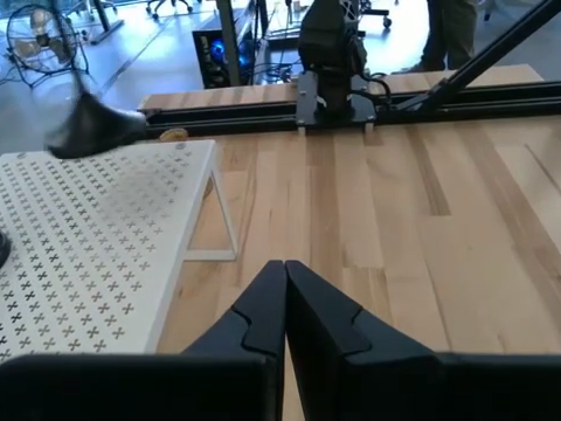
Prompt: In this picture, how far from the camera is the spot at pixel (220, 137)? Use millimetres. Number only.
Response: 688

Prompt: From where this photo was taken, how far away is the spot at pixel (102, 171)? Use millimetres. Number only.
Response: 341

Prompt: How far back is the spot at pixel (147, 92) relative to the spot at pixel (489, 108), as seen by the camera? Use millimetres. Number only.
Response: 2416

Prompt: Tell me the distance from the camera to the spot at pixel (475, 386). Use millimetres. Number only.
Response: 37

Prompt: Would the spot at pixel (98, 281) be more than 100 millimeters from the camera in this shot?
Response: yes

Prompt: Camera distance of the spot at pixel (410, 90)? Use millimetres. Number only.
Response: 734

